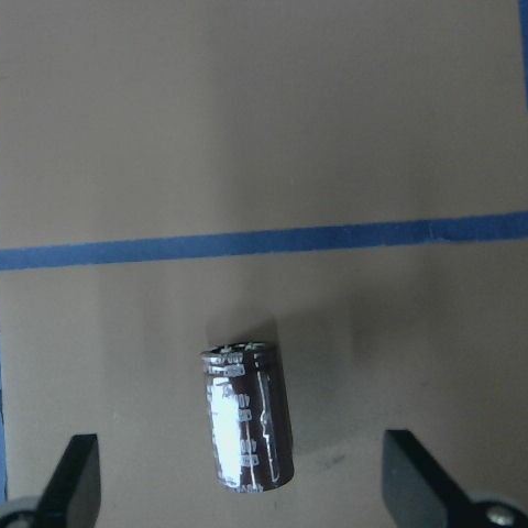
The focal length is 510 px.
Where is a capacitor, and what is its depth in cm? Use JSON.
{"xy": [246, 398], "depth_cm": 18.3}
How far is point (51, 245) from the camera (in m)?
0.231
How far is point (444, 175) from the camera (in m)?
0.200
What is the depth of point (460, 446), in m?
0.198
